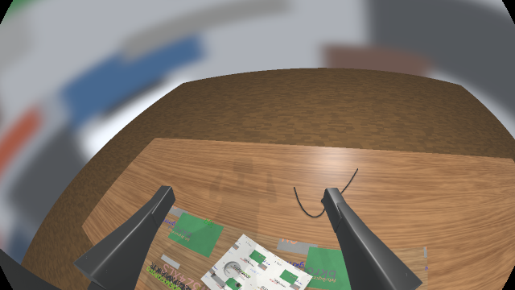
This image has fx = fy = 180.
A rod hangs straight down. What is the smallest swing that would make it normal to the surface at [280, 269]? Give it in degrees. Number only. 0
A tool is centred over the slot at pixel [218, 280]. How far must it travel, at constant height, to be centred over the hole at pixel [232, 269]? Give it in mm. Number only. 35
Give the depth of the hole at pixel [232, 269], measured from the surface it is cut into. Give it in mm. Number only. 11
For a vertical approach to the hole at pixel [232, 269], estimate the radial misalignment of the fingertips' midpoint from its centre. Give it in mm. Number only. 87
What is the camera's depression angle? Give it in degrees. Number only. 37
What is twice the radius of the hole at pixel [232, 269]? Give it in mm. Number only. 35
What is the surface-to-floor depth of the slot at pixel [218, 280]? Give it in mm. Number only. 12
